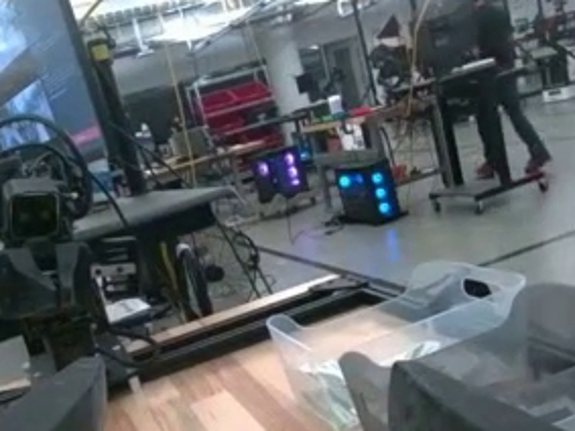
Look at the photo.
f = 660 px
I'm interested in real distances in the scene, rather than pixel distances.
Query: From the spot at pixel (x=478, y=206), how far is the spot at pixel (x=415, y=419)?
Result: The spot at pixel (x=478, y=206) and the spot at pixel (x=415, y=419) are 4.824 m apart.
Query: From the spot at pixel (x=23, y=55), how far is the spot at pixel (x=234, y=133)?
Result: The spot at pixel (x=23, y=55) and the spot at pixel (x=234, y=133) are 3.785 m apart.
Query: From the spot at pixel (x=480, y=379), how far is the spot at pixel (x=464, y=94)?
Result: The spot at pixel (x=480, y=379) and the spot at pixel (x=464, y=94) are 4.400 m apart.
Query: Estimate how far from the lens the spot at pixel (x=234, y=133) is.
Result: The distance between the lens and the spot at pixel (x=234, y=133) is 4.875 m.
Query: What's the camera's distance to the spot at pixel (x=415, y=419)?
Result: Looking through the camera, the spot at pixel (x=415, y=419) is about 0.098 m away.
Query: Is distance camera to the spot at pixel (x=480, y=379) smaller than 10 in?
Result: No
